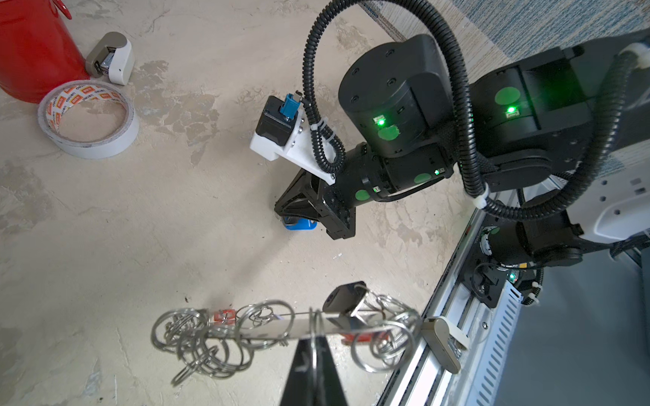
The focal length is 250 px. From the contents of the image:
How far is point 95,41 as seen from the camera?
0.342 meters

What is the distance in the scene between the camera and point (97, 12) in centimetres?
36.0

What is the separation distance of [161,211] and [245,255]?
113 mm

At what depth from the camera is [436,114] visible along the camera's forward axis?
0.613 ft

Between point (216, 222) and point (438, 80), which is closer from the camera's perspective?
point (438, 80)

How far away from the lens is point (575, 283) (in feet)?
1.702

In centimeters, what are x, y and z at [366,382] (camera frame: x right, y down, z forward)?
(4.9, 20.7, 31.7)

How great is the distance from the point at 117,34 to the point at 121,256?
28.6 centimetres

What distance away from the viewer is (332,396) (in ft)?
0.219

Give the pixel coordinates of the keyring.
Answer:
(265, 329)

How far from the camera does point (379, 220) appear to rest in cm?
41.1

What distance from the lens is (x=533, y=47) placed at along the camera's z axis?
52.4cm

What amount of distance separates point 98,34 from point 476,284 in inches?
26.62

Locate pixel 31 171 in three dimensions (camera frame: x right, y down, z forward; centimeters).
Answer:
(-32.8, -3.3, 26.3)

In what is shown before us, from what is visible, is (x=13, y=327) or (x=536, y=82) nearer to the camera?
(x=536, y=82)

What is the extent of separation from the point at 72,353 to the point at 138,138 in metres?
0.231

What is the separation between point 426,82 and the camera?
16.8cm

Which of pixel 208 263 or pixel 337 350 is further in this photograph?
pixel 337 350
